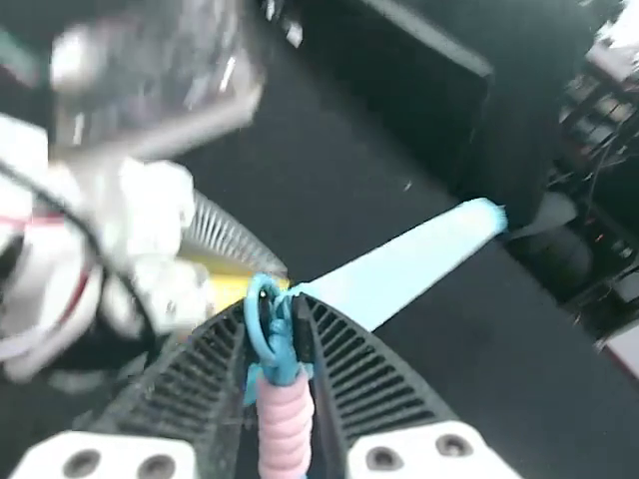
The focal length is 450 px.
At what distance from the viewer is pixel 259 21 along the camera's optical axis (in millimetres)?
557

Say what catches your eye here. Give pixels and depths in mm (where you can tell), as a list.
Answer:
- pink ribbed tag (285, 425): 126 mm
- pouch (400, 267)

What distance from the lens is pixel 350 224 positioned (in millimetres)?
390

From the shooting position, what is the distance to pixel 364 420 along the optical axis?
85mm

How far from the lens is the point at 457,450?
0.077m

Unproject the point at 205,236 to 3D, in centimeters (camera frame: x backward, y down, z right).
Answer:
(-18.4, 0.0, -4.4)

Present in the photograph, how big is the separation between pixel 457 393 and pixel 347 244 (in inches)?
5.42

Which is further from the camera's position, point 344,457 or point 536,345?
point 536,345

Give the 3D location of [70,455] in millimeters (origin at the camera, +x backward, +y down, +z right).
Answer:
(-72, 35, -38)

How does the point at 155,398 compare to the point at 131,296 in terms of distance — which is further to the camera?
the point at 131,296

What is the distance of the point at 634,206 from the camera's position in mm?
1198

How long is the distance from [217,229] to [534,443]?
28.0 centimetres

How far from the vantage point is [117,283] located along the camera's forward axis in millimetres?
124

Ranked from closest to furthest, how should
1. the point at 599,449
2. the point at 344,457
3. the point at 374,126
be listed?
1. the point at 344,457
2. the point at 599,449
3. the point at 374,126

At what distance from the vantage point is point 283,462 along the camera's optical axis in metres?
0.128

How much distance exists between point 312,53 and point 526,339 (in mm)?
401

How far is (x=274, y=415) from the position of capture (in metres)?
0.125

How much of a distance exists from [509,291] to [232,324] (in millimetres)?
366
